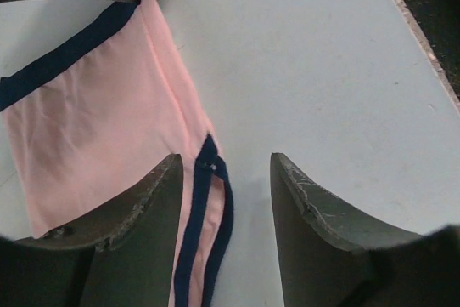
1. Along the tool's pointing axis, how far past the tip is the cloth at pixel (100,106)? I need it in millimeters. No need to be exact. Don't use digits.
Fifty-eight millimetres
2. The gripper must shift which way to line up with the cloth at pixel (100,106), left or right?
Left
